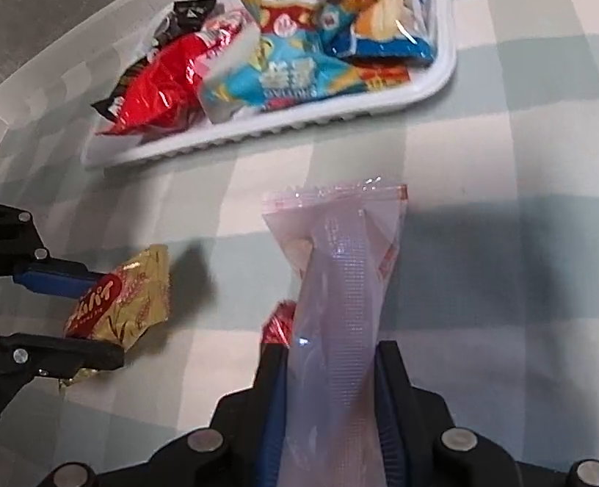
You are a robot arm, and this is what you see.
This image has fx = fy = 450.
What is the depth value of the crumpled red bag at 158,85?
10.8 inches, roughly.
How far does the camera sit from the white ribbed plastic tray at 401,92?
Maybe 7.8 inches.
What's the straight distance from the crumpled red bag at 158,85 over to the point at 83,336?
roughly 6.6 inches
